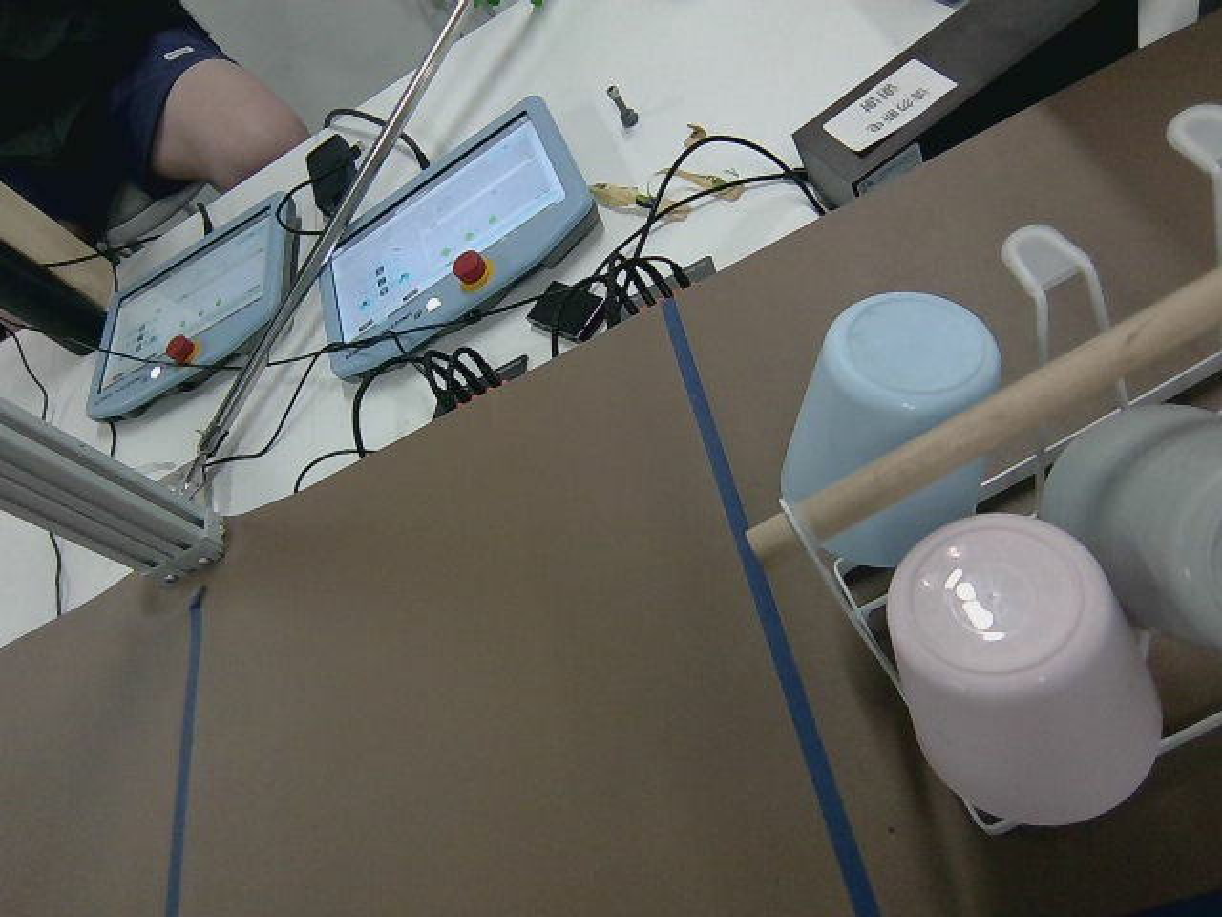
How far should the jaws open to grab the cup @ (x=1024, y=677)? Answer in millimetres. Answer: Something like 63 mm.
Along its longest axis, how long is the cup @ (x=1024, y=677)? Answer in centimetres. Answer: I'd put the cup @ (x=1024, y=677) at 10 cm.
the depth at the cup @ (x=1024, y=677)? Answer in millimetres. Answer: It's roughly 222 mm from the lens.
